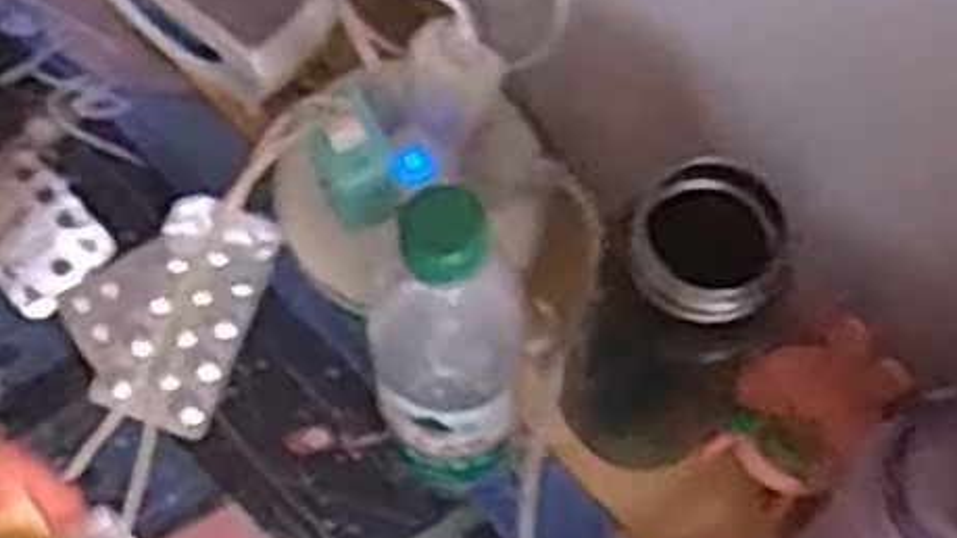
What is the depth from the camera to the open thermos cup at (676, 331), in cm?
65.6
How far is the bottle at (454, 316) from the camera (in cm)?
63.0
